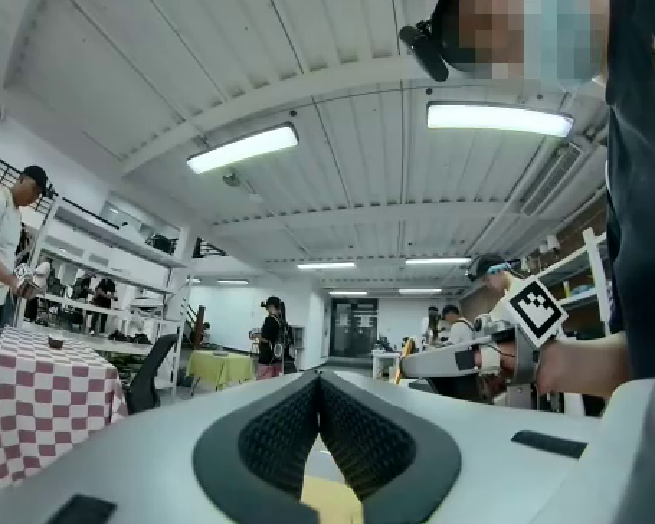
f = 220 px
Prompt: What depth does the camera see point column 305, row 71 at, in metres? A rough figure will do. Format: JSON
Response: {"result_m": 1.40}

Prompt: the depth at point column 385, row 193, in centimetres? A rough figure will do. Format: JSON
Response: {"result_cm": 285}

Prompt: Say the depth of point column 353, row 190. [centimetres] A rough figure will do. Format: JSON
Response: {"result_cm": 285}

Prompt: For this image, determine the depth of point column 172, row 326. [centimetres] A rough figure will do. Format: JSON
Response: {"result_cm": 272}

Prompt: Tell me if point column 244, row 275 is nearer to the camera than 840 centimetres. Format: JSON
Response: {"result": true}

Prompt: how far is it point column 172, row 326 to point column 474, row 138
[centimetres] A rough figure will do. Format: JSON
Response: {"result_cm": 448}

